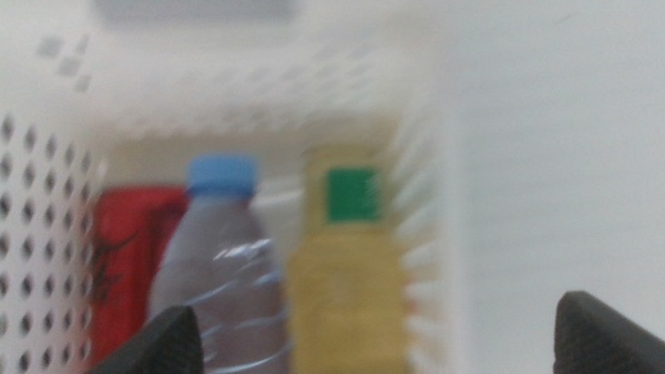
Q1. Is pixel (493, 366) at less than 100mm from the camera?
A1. No

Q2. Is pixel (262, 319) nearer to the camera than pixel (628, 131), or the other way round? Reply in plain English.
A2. Pixel (262, 319) is nearer the lens.

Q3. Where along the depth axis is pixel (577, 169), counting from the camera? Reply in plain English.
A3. That's 330mm.

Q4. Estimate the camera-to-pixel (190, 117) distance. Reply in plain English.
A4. I'd say 307mm.

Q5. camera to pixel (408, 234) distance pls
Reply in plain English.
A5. It's about 289mm away.

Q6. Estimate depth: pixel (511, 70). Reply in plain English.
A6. It's about 345mm away.

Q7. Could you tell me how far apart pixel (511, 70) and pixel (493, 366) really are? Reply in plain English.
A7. Roughly 172mm in a straight line.

